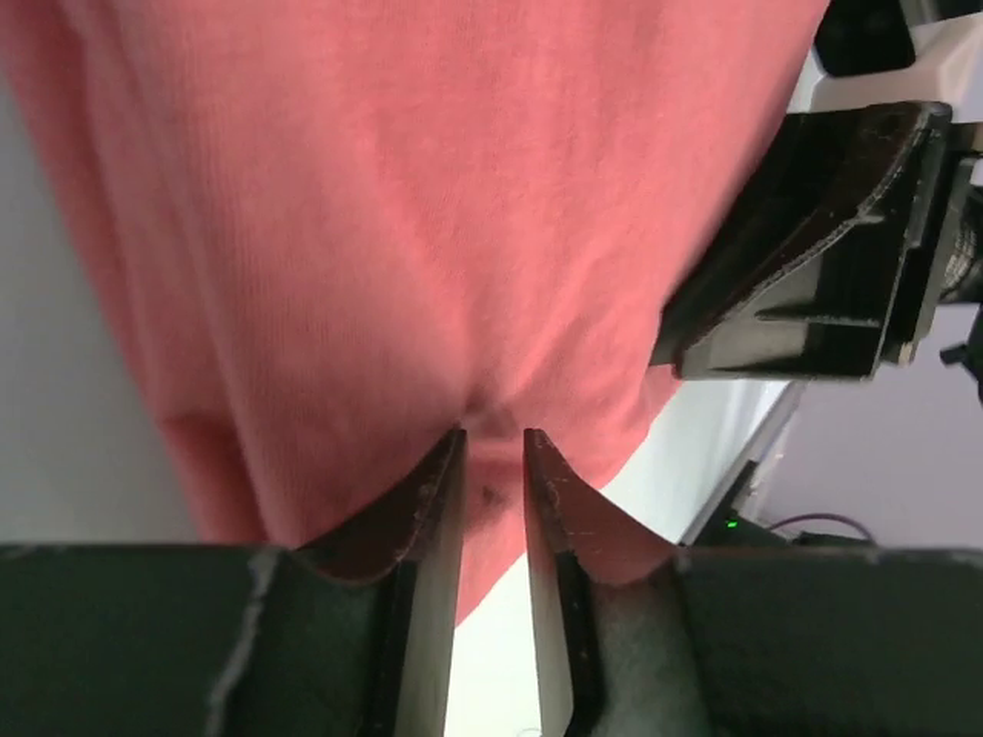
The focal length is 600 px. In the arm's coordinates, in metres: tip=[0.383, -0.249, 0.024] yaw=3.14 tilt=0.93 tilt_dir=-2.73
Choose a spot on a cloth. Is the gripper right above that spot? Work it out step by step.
Cloth: at (370, 223)
Where the gripper would land: (476, 430)
Gap right in the image ~ -0.029 m
Gap up in the image ~ 0.063 m
Image right, in the arm's axes = (cos(yaw), sin(yaw)) = (cos(3.14), sin(3.14)) = (-1.000, 0.002)
Image up, in the arm's axes = (-sin(yaw), cos(yaw)) = (-0.002, -1.000)
Move = gap right * image right + gap up * image up = -0.029 * (-1.000, 0.002) + 0.063 * (-0.002, -1.000) = (0.029, -0.063) m
Target = tip + move = (0.383, -0.249) + (0.029, -0.063) = (0.412, -0.312) m
Distance to move = sqrt(0.029**2 + (-0.063)**2) = 0.069 m
Lined up (within 0.02 m)? 0.069 >= 0.02, so no
